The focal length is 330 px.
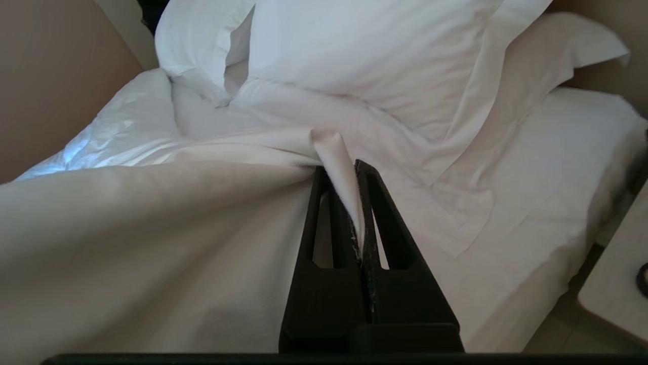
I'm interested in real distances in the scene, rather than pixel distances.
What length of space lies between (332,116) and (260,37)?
394 millimetres

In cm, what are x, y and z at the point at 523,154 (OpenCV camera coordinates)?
(36.6, -5.4, 60.1)

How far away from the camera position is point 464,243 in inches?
20.11

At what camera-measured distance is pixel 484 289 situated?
0.47m

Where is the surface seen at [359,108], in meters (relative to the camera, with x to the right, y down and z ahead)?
(0.070, -0.154, 0.668)

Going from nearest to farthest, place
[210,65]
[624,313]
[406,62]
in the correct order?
[624,313], [406,62], [210,65]

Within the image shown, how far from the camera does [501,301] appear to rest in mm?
458

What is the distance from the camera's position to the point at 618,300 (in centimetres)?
44.1

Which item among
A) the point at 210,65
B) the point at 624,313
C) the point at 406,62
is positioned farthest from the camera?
the point at 210,65

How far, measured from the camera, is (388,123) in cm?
62.5

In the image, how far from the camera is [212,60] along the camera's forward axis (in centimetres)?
104.3

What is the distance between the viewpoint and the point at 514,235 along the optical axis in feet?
1.69

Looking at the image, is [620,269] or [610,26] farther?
[610,26]

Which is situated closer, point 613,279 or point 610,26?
point 613,279

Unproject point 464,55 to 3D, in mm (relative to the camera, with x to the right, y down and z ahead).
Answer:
(240, -222, 563)

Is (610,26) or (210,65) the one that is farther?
(210,65)

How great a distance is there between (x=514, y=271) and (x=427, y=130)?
27.3 centimetres

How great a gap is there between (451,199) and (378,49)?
0.30 m

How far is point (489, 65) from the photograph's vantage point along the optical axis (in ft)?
1.88

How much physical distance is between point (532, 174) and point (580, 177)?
7.5cm

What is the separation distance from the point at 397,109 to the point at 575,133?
0.34 m

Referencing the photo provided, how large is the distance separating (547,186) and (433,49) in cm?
30.4

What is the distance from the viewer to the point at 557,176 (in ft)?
1.85
